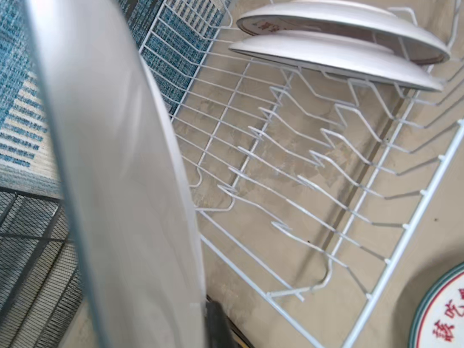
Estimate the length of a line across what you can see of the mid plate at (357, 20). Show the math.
Physical size ≈ 15.0 cm
Opposite edges: (254, 9), (444, 43)
Apparent size = sqrt((444 - 254)^2 + (43 - 9)^2) = 193 px
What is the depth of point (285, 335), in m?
0.323
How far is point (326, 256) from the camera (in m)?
0.322
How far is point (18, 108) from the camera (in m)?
0.434
